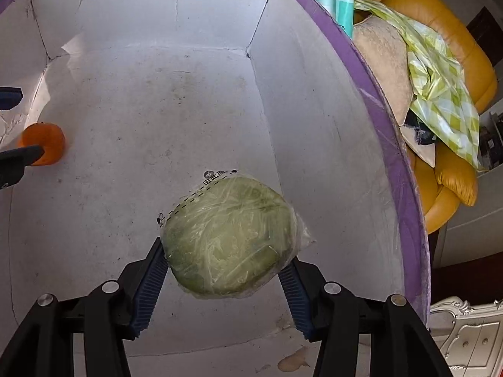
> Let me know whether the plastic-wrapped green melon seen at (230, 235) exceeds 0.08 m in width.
nope
